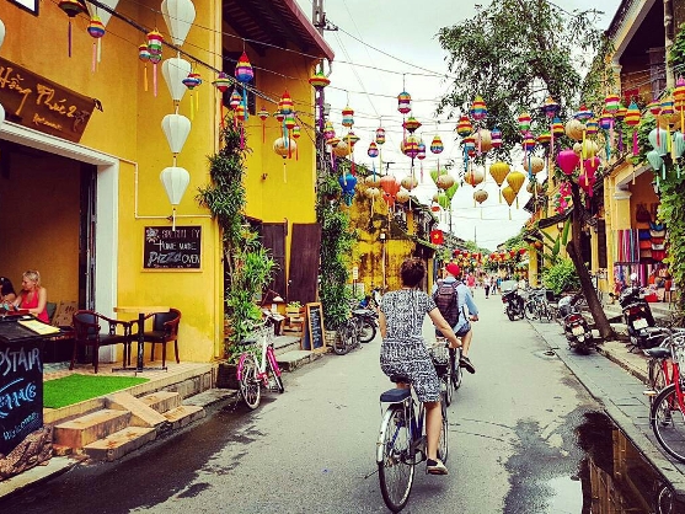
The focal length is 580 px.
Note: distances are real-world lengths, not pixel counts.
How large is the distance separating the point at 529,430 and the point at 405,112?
5.34 meters

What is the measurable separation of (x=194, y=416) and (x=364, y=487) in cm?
322

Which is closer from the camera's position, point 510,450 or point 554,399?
point 510,450

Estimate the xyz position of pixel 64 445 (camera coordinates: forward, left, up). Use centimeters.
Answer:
(573, 272, -185)

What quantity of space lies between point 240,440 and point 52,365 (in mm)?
4177

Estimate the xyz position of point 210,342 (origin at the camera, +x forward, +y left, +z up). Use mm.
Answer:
(9194, 2071, -1345)

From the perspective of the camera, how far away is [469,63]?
1280 cm

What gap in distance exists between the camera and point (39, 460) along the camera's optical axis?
17.7 ft

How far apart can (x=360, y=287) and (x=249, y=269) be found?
1209 cm

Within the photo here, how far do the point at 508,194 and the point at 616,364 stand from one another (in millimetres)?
3800

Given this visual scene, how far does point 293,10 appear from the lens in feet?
38.6

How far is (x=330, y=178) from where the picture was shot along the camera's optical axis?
14.8 metres

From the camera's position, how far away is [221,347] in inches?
373

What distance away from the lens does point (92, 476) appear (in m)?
5.19

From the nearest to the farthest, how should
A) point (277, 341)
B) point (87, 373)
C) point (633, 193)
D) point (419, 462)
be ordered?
point (419, 462)
point (87, 373)
point (277, 341)
point (633, 193)

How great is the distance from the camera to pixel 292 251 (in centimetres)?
1413

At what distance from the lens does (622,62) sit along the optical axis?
17.8 metres

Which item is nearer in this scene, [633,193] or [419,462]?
[419,462]

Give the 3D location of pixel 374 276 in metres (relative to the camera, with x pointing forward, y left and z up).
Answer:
(29.00, -1.59, -0.95)

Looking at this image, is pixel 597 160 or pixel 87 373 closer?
pixel 87 373

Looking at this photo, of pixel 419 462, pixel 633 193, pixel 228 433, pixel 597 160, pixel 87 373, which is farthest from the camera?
pixel 633 193

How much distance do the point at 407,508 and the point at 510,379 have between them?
6.08m

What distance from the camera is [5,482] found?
4.89m
